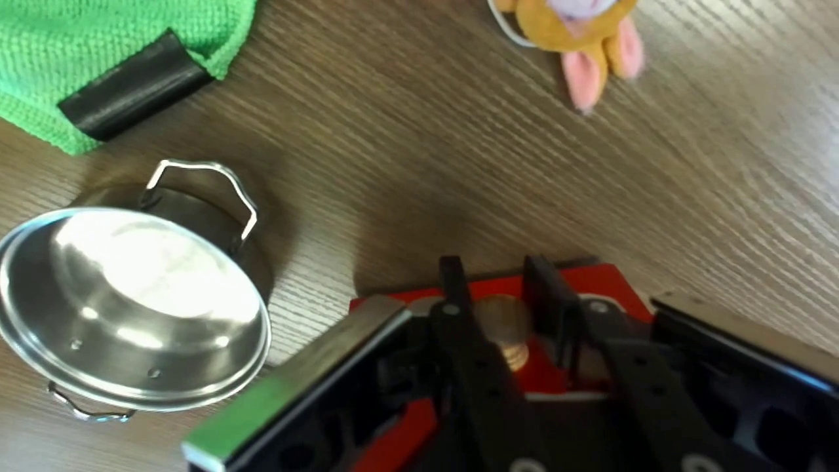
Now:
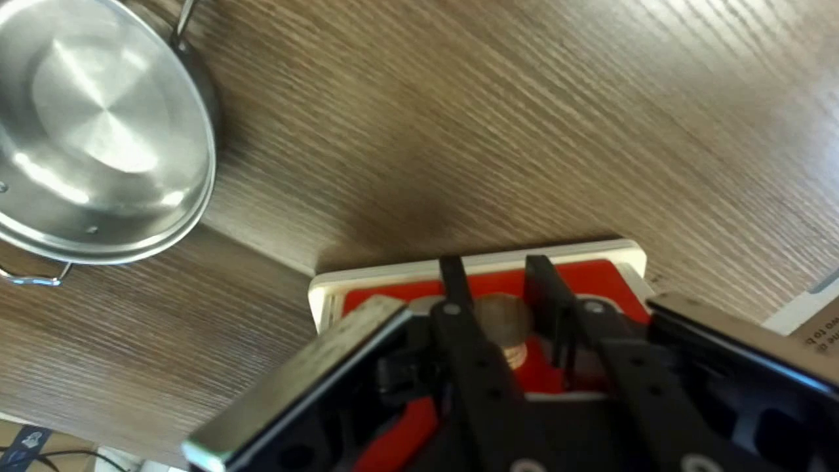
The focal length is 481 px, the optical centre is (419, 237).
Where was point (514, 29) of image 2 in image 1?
[527, 203]
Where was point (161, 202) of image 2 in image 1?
[213, 342]
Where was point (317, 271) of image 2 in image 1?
hidden
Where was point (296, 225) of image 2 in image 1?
hidden
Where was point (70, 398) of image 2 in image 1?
out of view
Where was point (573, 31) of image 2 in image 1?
[580, 203]
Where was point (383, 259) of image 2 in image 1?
hidden
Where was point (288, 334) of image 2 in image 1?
hidden
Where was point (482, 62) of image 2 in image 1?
[498, 228]
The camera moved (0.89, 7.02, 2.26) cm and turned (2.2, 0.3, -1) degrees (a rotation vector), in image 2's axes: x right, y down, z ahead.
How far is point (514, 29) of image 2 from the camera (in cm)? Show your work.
Match in image 1: (527, 203)
Lens distortion: small
With the camera's turn undone = (527, 203) rotated by (-2.2, -0.3, 1) degrees = (525, 223)
Parallax in y = 223 - 29 = 194 px
Pixels from centre = 223 - 237 = -14 px
Depth = (focal length * move down - pixels from centre * move ahead) / parallax = (481 * 7.02 - (-14) * 2.26) / 194 = (3376.62 - (-31.64)) / 194 = 3408.26 / 194 = 17.6 cm
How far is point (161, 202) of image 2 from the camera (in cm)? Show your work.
Match in image 1: (213, 342)
Lens distortion: small
With the camera's turn undone = (213, 342) rotated by (-2.2, -0.3, 1) degrees = (206, 358)
Parallax in y = 358 - 202 = 156 px
Pixels from centre = 358 - 237 = 121 px
Depth = (focal length * move down - pixels from centre * move ahead) / parallax = (481 * 7.02 - 121 * 2.26) / 156 = (3376.62 - 273.46) / 156 = 3103.16 / 156 = 19.9 cm
